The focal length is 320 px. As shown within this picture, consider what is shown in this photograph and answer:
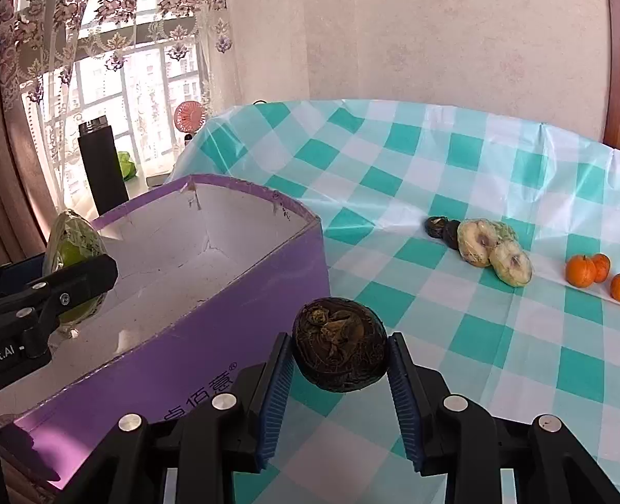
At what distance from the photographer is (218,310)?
18.7 centimetres

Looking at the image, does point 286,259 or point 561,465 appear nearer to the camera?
point 561,465

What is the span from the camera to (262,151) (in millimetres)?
463

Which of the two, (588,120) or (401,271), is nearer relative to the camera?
(401,271)

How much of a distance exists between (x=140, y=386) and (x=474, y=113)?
561 mm

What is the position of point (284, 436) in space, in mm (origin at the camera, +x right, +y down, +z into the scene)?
(-22, 142, 217)

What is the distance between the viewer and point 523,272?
0.31 m

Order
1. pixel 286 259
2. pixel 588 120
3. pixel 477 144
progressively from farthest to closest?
pixel 588 120 → pixel 477 144 → pixel 286 259

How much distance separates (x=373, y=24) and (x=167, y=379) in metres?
1.07

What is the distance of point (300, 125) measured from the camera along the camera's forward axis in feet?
1.67

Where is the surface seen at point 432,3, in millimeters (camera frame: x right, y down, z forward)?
(328, -721, 658)

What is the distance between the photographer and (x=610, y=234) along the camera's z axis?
0.31 m

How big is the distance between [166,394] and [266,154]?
1.241 feet

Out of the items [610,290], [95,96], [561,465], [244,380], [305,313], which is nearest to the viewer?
[561,465]

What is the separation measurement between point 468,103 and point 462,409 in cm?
92.4

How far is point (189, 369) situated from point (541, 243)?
47.0 cm

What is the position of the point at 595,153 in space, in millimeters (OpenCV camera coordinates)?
(431, -159, 322)

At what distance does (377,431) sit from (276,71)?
99.1 centimetres

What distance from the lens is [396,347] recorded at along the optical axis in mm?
106

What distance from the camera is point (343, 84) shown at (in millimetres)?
925

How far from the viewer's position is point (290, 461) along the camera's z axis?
0.649 ft

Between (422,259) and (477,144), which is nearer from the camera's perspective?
(422,259)

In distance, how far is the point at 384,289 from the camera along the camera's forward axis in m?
0.35
